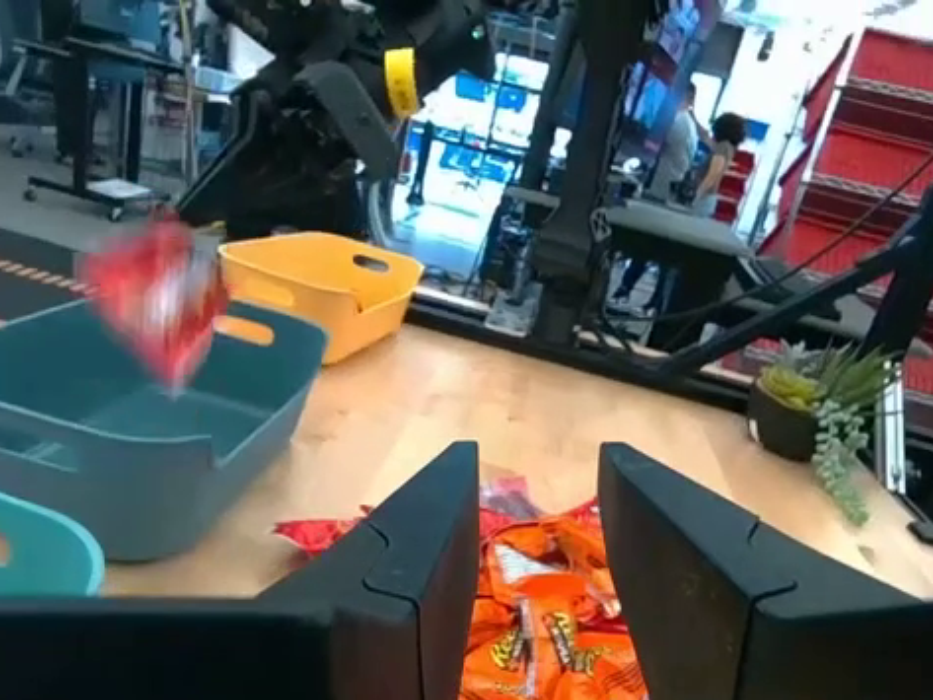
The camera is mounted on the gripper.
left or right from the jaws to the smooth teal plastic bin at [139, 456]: left
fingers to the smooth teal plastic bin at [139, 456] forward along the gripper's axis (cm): 14.7
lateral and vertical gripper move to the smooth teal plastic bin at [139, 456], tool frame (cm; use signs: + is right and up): [-16.0, -7.6]
